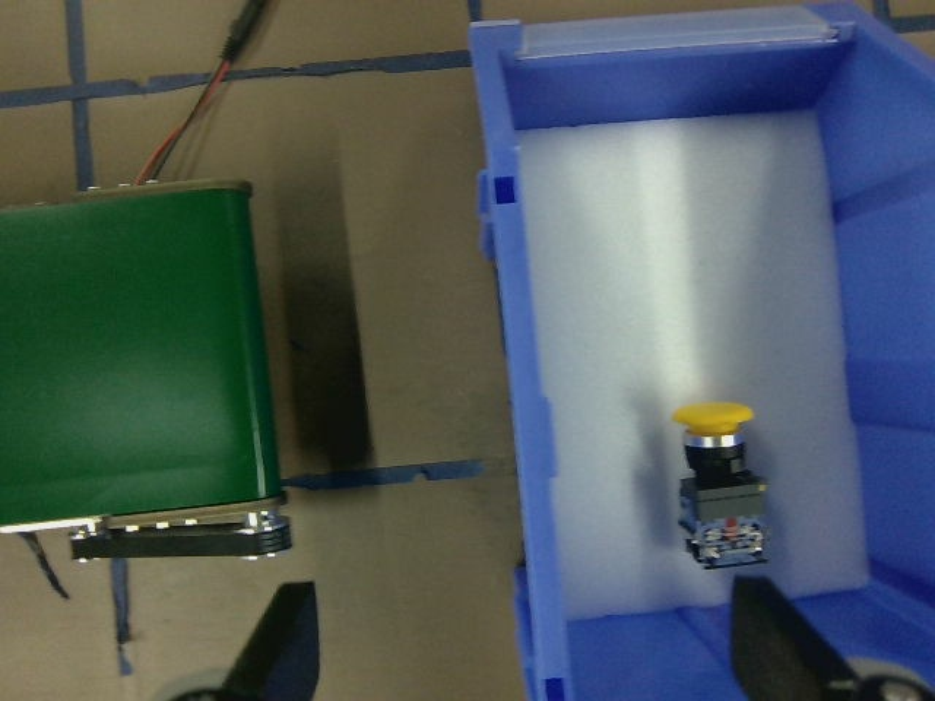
Sliding the yellow-capped button over to the white foam would move it in the image in this vertical direction: up.
To be in the horizontal centre of the wrist-camera image, the yellow-capped button would need to be nudged to the left.
To line up with the gripper, the white foam must be moved to the left in this image.
